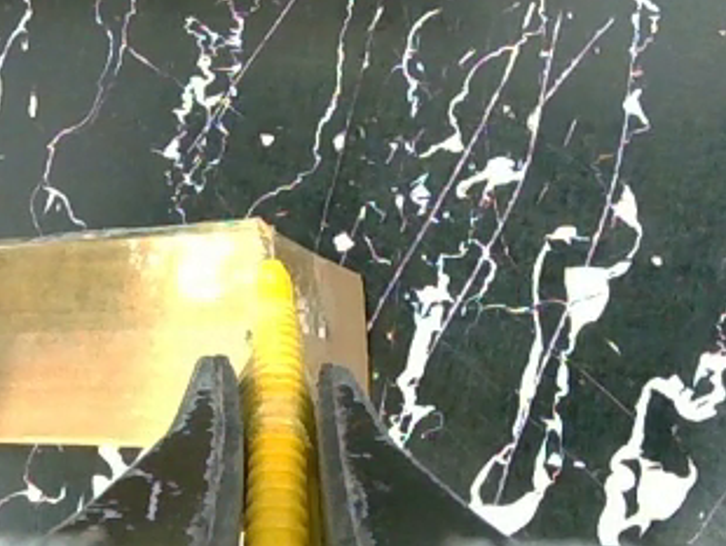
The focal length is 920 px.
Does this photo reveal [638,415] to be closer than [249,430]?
No

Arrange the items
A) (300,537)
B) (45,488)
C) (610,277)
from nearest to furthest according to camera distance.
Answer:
(300,537) → (610,277) → (45,488)

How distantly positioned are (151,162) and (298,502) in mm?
245

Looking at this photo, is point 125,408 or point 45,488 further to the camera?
point 45,488

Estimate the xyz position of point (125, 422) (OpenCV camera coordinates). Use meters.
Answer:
(-0.056, 0.035, 0.213)

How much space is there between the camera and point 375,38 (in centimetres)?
32.5

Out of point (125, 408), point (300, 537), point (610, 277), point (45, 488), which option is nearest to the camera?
point (300, 537)

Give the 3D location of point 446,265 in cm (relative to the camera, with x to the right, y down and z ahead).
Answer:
(2.6, -0.2, 30.0)

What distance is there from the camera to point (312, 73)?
12.90 inches

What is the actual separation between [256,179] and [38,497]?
5.35 inches

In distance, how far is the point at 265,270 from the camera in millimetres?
174

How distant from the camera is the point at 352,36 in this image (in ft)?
1.073

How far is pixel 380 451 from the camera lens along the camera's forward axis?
4.15 inches

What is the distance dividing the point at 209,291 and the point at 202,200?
0.122 m

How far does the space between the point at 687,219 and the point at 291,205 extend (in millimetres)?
127

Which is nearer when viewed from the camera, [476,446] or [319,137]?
[476,446]

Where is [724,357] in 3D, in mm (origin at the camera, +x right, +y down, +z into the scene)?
(105, 25, 273)

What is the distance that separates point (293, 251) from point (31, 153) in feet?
0.573

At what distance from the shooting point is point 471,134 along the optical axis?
12.13 inches

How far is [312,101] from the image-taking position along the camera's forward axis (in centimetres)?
32.5

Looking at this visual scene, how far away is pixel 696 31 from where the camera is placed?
298mm

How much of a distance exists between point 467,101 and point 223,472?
23.2cm

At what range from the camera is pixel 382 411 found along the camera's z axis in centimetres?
29.3
